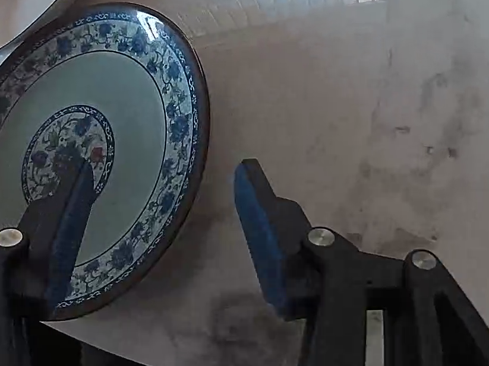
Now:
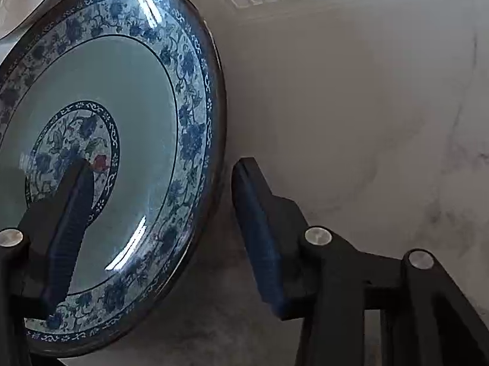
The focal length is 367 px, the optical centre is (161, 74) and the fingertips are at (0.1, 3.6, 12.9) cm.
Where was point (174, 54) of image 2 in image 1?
[160, 64]
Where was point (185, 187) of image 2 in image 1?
[177, 162]
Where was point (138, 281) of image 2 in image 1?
[143, 239]
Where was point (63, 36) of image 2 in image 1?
[53, 51]
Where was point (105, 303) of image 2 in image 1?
[114, 264]
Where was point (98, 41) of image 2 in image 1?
[88, 56]
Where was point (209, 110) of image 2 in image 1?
[194, 103]
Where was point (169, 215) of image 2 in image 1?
[165, 184]
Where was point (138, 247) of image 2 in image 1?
[139, 214]
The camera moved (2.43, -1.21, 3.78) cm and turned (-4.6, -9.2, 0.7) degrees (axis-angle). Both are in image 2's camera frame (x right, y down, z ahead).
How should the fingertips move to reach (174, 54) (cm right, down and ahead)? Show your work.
In image 1: (160, 64)
Lens distortion: small
Corrected for the turn = (160, 64) rotated by (4.6, 9.2, -0.7) degrees = (219, 34)
Disparity in x = 219 − 174 = 45 px
Pixels from centre = 219 − 161 = 58 px
Depth = (focal length × move right − pixels from centre × move ahead) / disparity = (367 × 2.43 − 58 × 3.78) / 45 = (891.81 − 219.24) / 45 = 672.57 / 45 = 14.9 cm
Right of the camera = (x − centre x) × depth / focal length = (174 − 161) × 14.9 / 367 = 0.5 cm
Down from the camera = (y − centre y) × depth / focal length = (54 − 74) × 14.9 / 367 = -0.8 cm
Offset = (right, down, depth) − fingertips = (0.5, -0.8, 14.9) − (0.1, 3.6, 12.9) = (0.4, -4.4, 2.0) cm
Between the fingers? no
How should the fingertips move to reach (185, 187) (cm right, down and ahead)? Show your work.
In image 1: (177, 162)
Lens distortion: small
Corrected for the turn = (177, 162) rotated by (4.6, 9.2, -0.7) degrees = (237, 132)
Disparity in y = 132 − 187 = -55 px
Pixels from centre = 132 − 74 = 58 px
Depth = (focal length × move down − pixels from centre × move ahead) / disparity = (367 × (-1.21) − 58 × 3.78) / (-55) = (-444.07 − 219.24) / (-55) = -663.31 / (-55) = 12.1 cm
Right of the camera ≈ 0.8 cm
Down from the camera ≈ 3.9 cm
Offset = (right, down, depth) − fingertips = (0.8, 3.9, 12.1) − (0.1, 3.6, 12.9) = (0.7, 0.3, -0.8) cm
Between the fingers? yes
